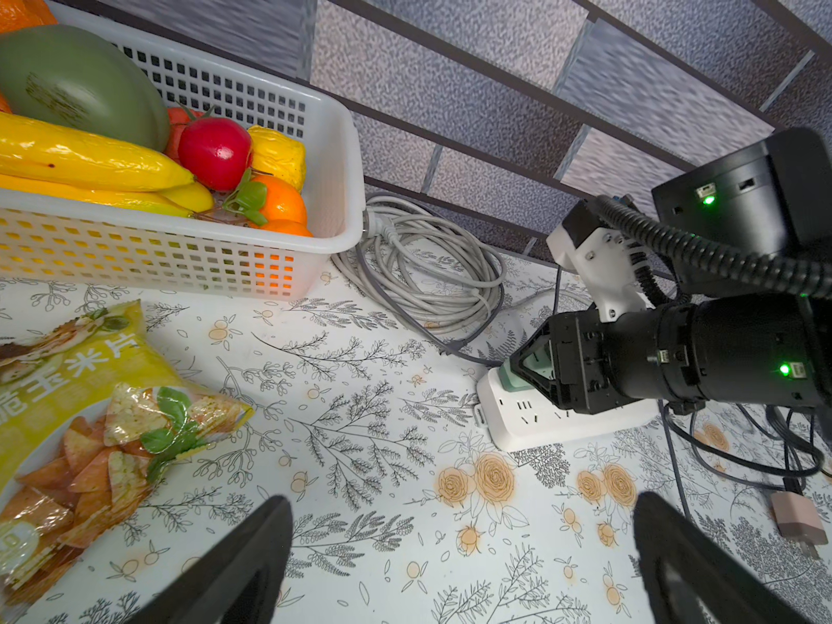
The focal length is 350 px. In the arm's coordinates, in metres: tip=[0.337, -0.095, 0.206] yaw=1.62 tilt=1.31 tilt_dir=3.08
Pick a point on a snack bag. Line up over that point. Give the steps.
Snack bag: at (51, 411)
Going straight down, the gripper lands at: (341, 622)
Offset right in the image ≈ -0.180 m
Offset up in the image ≈ 0.068 m
Image right, in the arm's axes = (cos(yaw), sin(yaw)) = (cos(1.62), sin(1.62)) = (-0.049, 0.999)
Image up, in the arm's axes = (-sin(yaw), cos(yaw)) = (-0.999, -0.049)
Move = offset right * image right + offset up * image up = -0.180 * (-0.049, 0.999) + 0.068 * (-0.999, -0.049) = (-0.059, -0.183) m
Goal = tip + move = (0.337, -0.095) + (-0.059, -0.183) = (0.278, -0.278) m
Distance to move = sqrt((-0.059)^2 + (-0.183)^2) = 0.192 m
Lined up before the move (within 0.02 m)? 0.192 >= 0.02, so no
